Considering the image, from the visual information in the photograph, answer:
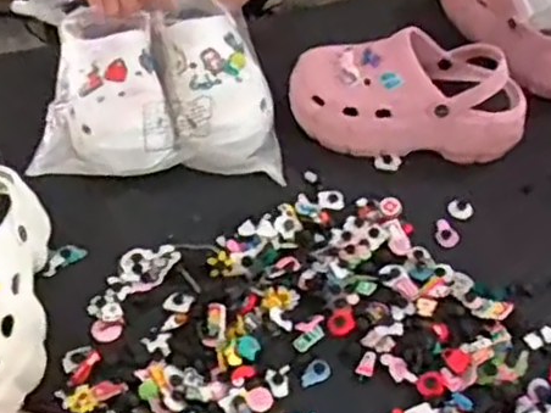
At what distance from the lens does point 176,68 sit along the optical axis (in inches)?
33.96

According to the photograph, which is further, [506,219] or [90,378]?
[506,219]

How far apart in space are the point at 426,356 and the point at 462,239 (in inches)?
6.00

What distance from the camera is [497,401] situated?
0.67 m

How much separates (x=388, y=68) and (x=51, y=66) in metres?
0.39

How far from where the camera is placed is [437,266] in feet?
2.54

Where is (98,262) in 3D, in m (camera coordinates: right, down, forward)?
(-0.195, 0.062, 0.863)

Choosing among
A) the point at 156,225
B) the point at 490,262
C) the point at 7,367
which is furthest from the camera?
the point at 156,225

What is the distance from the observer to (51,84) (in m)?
0.90

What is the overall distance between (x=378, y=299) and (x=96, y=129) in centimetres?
34.2

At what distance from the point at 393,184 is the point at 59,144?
0.36 meters

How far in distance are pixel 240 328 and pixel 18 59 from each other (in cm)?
42.8

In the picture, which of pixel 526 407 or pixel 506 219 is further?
pixel 506 219

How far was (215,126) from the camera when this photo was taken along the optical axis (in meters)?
0.82

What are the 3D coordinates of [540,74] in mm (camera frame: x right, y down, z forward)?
(315, -156, 928)

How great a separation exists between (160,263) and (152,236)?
96mm

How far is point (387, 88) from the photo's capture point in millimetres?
833

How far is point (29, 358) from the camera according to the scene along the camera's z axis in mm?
682

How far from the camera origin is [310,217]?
0.81 metres

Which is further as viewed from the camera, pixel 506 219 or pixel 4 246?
pixel 506 219

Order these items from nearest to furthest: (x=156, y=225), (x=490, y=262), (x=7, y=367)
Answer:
1. (x=7, y=367)
2. (x=490, y=262)
3. (x=156, y=225)

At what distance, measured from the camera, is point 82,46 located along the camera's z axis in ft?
2.90

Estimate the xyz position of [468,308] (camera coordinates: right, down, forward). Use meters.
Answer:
(0.185, 0.098, 0.742)
